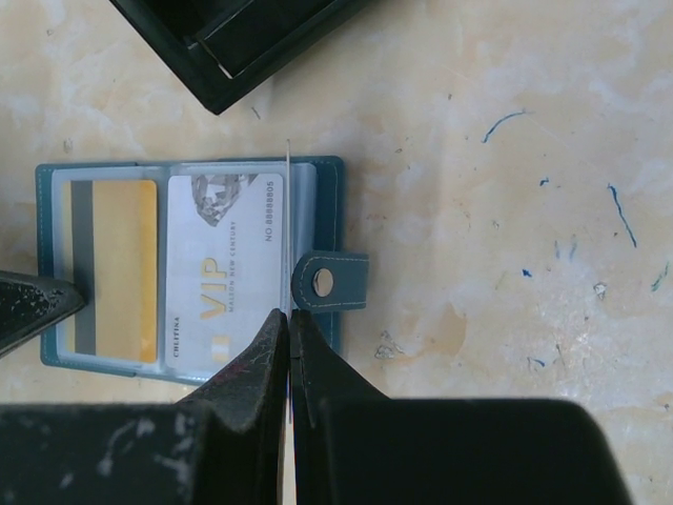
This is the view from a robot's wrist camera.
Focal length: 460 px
Query: Which one is closer up, point (x=530, y=68) or point (x=75, y=319)?
Result: It looks like point (x=530, y=68) is nearer.
Query: Find the distance between point (x=290, y=242) and the camera. A rough figure will do.
Result: Maybe 19 centimetres.
Query: What is the depth value of point (x=460, y=302)? A rough figure will do.
Result: 18 centimetres from the camera.
Query: Estimate depth: point (x=121, y=105). A rough figure will do.
Result: 22 centimetres from the camera.
Query: In the actual world, point (x=205, y=235) is how far from point (x=530, y=68)? A rough figure will do.
Result: 15 centimetres
Query: Which one's nearer, point (x=453, y=486) or point (x=205, y=235)?
Result: Point (x=453, y=486) is in front.
